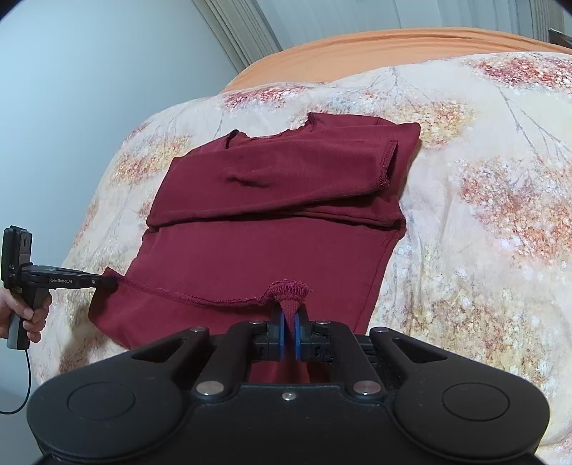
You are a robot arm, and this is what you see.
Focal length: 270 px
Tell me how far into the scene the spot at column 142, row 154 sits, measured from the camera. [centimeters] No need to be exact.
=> Around 59 centimeters
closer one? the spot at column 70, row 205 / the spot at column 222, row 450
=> The spot at column 222, row 450
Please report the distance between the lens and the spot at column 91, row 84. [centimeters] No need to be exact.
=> Around 110 centimeters
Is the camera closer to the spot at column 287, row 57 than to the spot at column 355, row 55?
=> No
